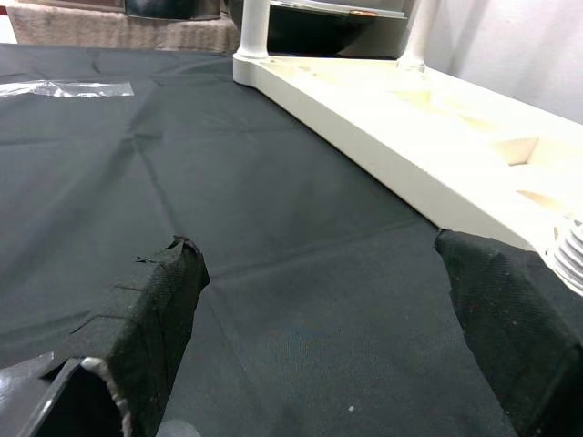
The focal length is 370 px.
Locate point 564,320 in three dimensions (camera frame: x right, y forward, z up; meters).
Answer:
(0.045, 0.061, -0.017)

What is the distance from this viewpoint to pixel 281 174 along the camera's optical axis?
327 mm

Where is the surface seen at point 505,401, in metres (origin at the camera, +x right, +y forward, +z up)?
(0.043, 0.075, -0.037)

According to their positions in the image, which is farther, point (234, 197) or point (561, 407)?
point (234, 197)

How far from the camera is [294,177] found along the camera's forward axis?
32.5 cm

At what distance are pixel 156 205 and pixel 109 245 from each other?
0.160ft

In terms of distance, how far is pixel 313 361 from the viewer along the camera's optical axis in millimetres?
176

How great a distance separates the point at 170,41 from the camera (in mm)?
972

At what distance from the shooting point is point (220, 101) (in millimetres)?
460

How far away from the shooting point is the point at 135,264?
0.255 ft

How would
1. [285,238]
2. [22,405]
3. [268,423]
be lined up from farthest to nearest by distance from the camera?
[285,238] → [268,423] → [22,405]

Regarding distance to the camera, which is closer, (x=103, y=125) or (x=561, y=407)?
(x=561, y=407)

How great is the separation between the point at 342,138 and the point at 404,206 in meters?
0.109

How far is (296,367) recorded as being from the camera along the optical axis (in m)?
0.171

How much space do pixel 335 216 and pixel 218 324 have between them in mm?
134

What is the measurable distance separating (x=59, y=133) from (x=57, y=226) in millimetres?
142

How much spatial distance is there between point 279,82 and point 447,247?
42.7 centimetres

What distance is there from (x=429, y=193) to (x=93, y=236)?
24.5 centimetres

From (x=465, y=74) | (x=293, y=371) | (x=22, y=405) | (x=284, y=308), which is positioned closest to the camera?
(x=22, y=405)

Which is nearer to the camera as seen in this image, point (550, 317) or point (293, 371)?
point (550, 317)

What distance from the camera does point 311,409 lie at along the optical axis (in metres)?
0.156

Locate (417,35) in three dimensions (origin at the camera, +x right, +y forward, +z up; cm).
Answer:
(22.1, 65.4, 32.7)

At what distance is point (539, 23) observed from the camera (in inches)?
25.32
